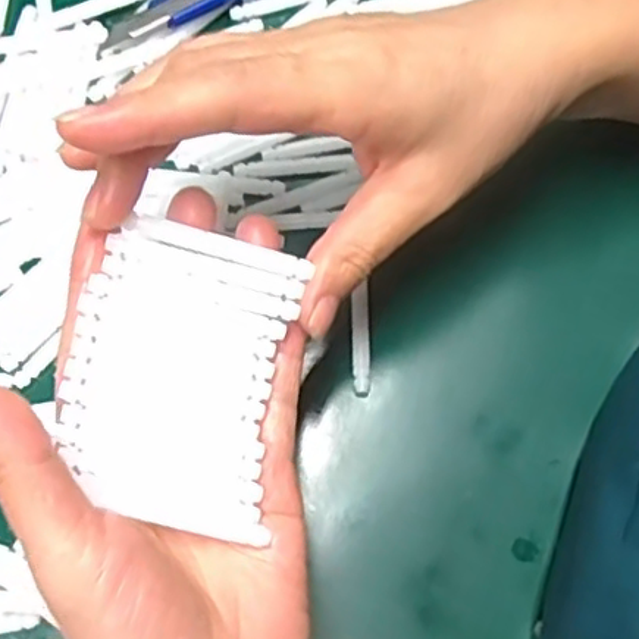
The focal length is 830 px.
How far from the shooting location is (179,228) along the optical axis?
241 millimetres

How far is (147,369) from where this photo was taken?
24.2 centimetres

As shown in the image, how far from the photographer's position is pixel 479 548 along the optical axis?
296 mm

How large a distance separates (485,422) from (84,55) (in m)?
0.224

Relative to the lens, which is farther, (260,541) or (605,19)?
(605,19)

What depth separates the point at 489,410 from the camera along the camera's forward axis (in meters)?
0.315

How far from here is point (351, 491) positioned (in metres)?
0.302

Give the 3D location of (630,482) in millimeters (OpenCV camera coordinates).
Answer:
(93, 49, 249)

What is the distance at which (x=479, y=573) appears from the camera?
0.293m

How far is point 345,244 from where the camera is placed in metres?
0.252

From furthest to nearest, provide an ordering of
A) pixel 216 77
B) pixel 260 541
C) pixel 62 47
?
1. pixel 62 47
2. pixel 260 541
3. pixel 216 77

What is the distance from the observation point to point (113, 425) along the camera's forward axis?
0.234 meters

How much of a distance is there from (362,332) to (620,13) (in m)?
0.138

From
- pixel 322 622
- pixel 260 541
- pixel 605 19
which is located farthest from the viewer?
pixel 322 622

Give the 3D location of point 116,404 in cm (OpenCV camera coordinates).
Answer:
(-5.8, 2.4, 23.6)

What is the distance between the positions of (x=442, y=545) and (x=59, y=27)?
0.265 meters

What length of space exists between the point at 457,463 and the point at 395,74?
0.474 feet

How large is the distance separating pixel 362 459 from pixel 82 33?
215 millimetres

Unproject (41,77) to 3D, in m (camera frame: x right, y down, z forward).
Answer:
(-0.117, -0.102, 0.350)

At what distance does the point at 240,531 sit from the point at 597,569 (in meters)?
0.104

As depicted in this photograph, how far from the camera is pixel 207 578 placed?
232 mm

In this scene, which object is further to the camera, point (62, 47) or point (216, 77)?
point (62, 47)

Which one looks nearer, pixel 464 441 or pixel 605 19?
pixel 605 19
